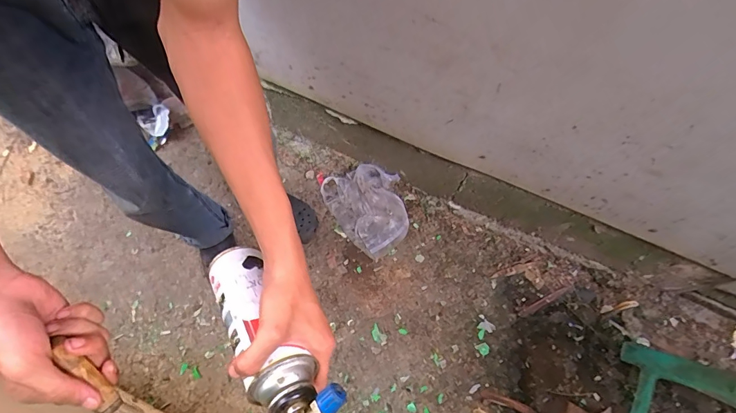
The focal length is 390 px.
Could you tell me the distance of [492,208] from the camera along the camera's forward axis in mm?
1022

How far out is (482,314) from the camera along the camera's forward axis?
3.332ft

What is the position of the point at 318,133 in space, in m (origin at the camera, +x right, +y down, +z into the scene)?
(-0.137, -0.202, 1.090)

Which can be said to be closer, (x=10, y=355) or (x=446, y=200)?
(x=10, y=355)

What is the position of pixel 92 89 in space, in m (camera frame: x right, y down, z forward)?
(-0.381, -0.162, 0.544)

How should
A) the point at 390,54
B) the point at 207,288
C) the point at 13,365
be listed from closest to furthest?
the point at 13,365 < the point at 390,54 < the point at 207,288

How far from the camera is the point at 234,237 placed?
1.083 meters

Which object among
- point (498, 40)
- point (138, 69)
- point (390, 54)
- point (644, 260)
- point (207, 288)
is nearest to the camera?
point (498, 40)

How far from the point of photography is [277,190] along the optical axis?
1.247 feet

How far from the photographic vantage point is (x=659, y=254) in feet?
2.873

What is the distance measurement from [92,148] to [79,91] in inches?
3.04

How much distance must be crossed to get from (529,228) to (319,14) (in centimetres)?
73.5

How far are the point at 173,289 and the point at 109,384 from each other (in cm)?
77.8

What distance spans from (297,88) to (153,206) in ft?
1.322

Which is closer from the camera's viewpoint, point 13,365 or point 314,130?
point 13,365

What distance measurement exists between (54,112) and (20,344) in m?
0.340

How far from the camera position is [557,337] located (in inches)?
39.73

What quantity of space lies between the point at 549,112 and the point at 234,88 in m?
0.498

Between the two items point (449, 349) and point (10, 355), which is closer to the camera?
point (10, 355)

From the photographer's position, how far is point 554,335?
1.010 meters

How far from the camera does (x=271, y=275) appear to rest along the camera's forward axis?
36.8cm

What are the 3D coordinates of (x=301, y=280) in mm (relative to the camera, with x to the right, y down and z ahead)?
(-62, 70, 370)

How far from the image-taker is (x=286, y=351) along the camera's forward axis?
1.152 feet
